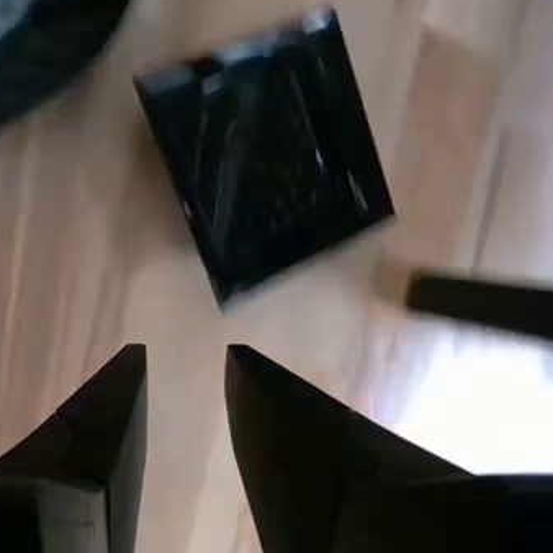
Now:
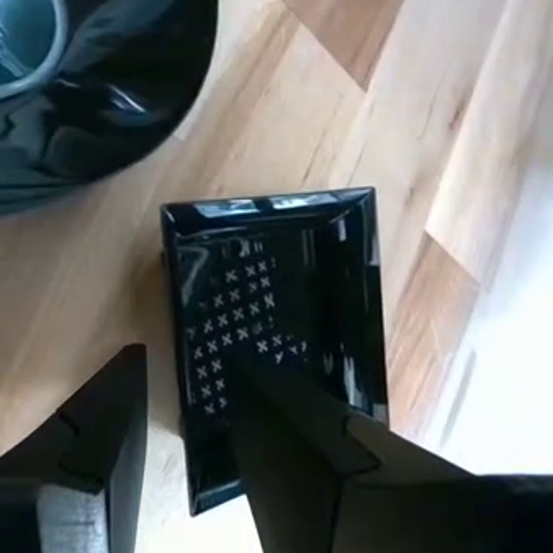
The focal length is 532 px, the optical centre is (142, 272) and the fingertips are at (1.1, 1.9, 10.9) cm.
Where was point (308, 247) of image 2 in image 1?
[296, 85]
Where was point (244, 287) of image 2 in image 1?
[245, 134]
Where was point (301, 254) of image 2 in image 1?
[293, 92]
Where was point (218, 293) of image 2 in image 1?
[221, 148]
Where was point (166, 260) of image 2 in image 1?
[154, 134]
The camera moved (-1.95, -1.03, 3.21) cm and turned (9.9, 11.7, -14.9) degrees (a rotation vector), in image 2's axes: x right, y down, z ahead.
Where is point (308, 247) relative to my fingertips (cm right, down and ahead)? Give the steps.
Match in image 1: (296, 85)
Lens distortion: small
With the camera's turn undone = (296, 85) rotated by (-9.9, -11.7, 14.9) degrees = (208, 216)
Shift in x = 208 - 308 = -100 px
Pixels from centre = 208 - 142 = 66 px
Depth = (focal length · move right - pixels from centre · move ahead) / shift = (532 · (-1.95) - 66 · 3.21) / (-100) = (-1037.4 - 211.86) / (-100) = -1249.26 / (-100) = 12.5 cm
Right of the camera = (x - centre x) · depth / focal length = (308 - 142) · 12.5 / 532 = 3.9 cm
Down from the camera = (y - centre y) · depth / focal length = (247 - 272) · 12.5 / 532 = -0.6 cm
From the fingertips = (right, down, depth) - fingertips = (3.9, -0.6, 12.5) - (1.1, 1.9, 10.9) = (2.8, -2.5, 1.6) cm
Would the fingertips close on that exact spot? no
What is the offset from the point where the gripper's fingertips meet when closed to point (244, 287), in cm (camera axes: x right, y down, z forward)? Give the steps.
Match in image 1: (245, 134)
Lens distortion: small
With the camera's turn undone = (245, 134) rotated by (-9.9, -11.7, 14.9) degrees = (154, 246)
Shift in x = 154 - 244 = -90 px
Pixels from centre = 154 - 142 = 12 px
Depth = (focal length · move right - pixels from centre · move ahead) / shift = (532 · (-1.95) - 12 · 3.21) / (-90) = (-1037.4 - 38.52) / (-90) = -1075.92 / (-90) = 12.0 cm
Right of the camera = (x - centre x) · depth / focal length = (244 - 142) · 12.0 / 532 = 2.3 cm
Down from the camera = (y - centre y) · depth / focal length = (287 - 272) · 12.0 / 532 = 0.3 cm
From the fingertips = (right, down, depth) - fingertips = (2.3, 0.3, 12.0) - (1.1, 1.9, 10.9) = (1.2, -1.6, 1.1) cm
Would the fingertips close on that exact spot? no
